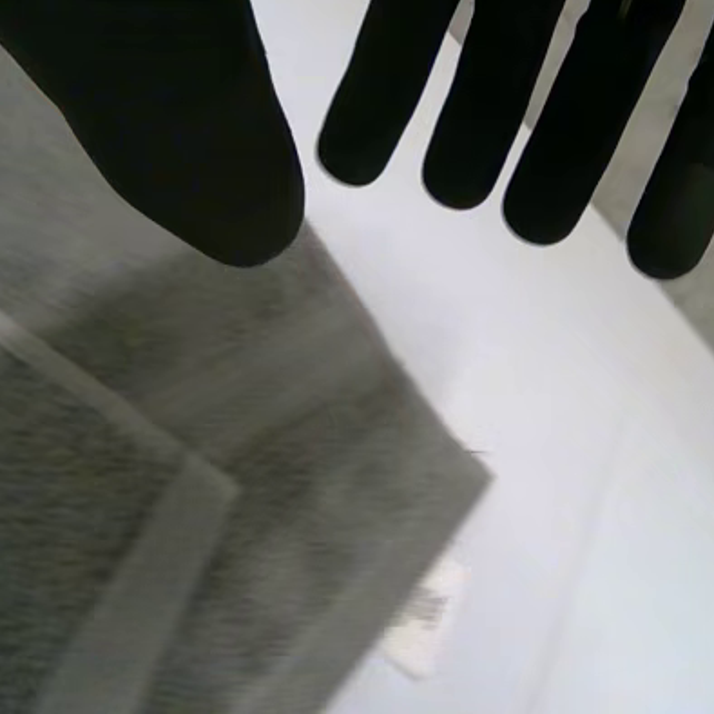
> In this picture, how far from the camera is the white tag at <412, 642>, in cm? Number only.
23.4
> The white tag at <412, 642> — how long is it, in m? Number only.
0.043
